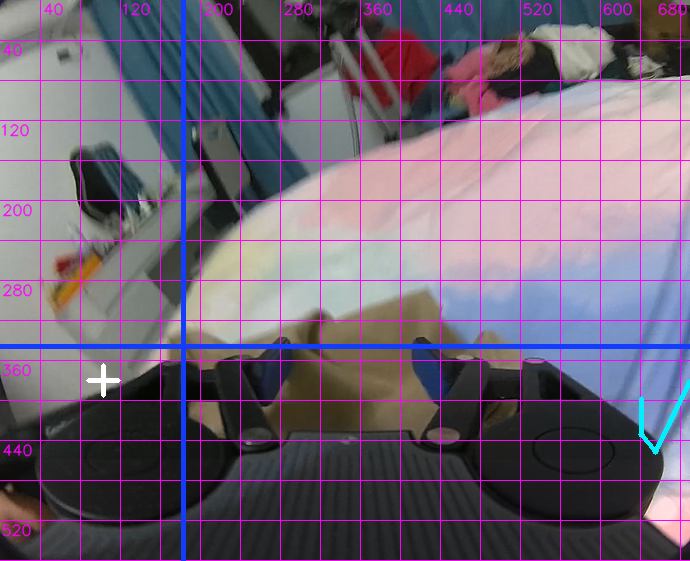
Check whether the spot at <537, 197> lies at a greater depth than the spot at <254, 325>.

no

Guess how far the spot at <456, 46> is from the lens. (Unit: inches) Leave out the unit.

40.7

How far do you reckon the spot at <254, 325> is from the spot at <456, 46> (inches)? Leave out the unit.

51.6

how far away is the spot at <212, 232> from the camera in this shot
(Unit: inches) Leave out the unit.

71.6

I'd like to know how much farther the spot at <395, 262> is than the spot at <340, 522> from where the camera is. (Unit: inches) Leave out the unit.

10.3

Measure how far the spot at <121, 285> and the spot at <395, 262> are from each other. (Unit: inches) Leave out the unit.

43.2

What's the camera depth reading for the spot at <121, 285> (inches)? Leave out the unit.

37.6

